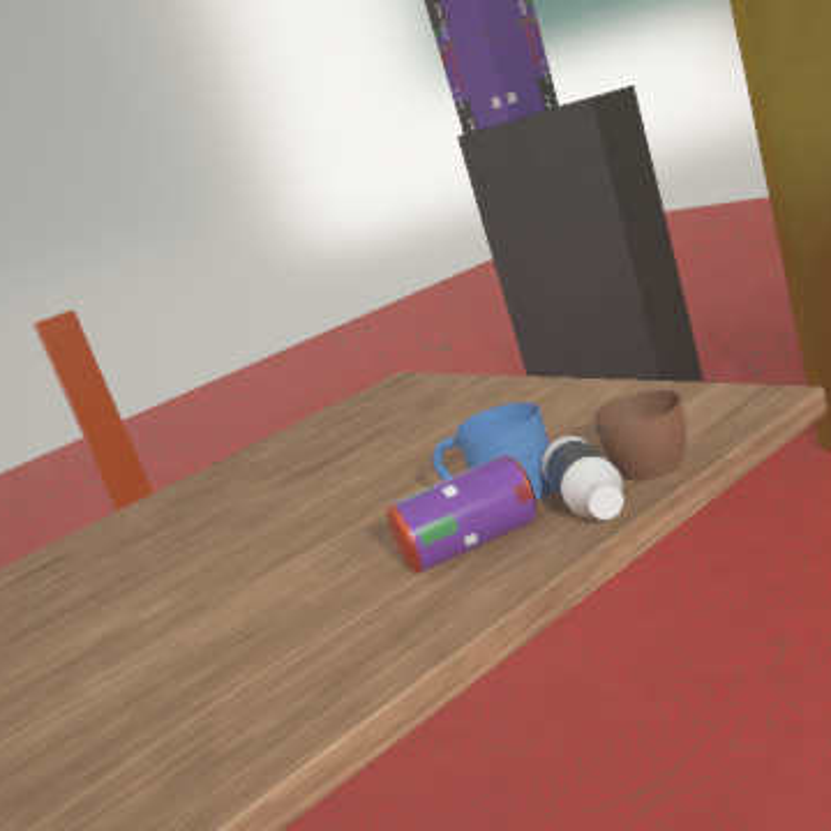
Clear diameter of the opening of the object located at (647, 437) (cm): 8 centimeters
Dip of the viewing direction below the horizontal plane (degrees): 16 deg
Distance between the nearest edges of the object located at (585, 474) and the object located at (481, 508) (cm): 2 centimeters
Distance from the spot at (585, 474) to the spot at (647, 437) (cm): 8 centimeters
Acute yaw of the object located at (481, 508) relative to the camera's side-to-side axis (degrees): 19 deg
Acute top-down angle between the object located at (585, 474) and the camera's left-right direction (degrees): 82 deg
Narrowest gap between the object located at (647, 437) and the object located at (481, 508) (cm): 9 centimeters
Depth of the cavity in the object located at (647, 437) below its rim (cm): 6 centimeters
